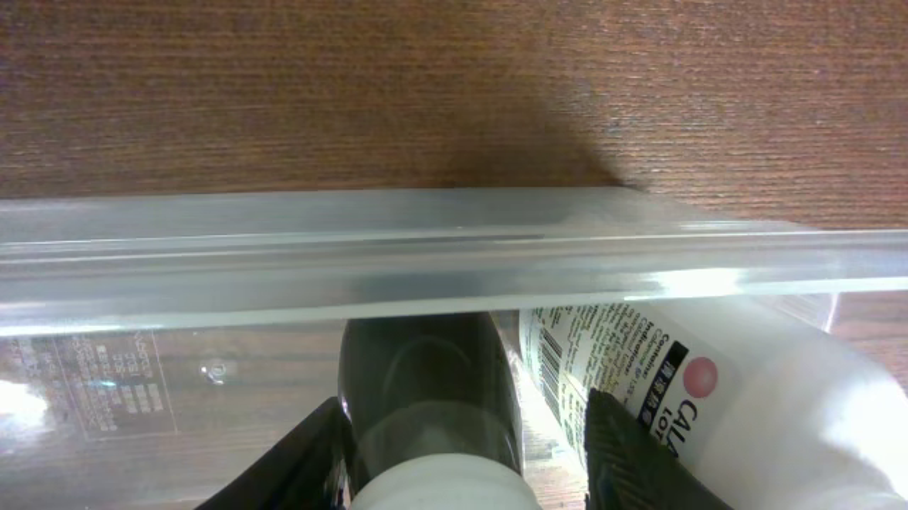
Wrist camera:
Suppose I mirror this picture across its horizontal axis. Would the white bottle at (773,410) then appear on the left or right?
right
Would lifting the white bottle at (773,410) straight up in the picture leave it on the left side of the image?
no
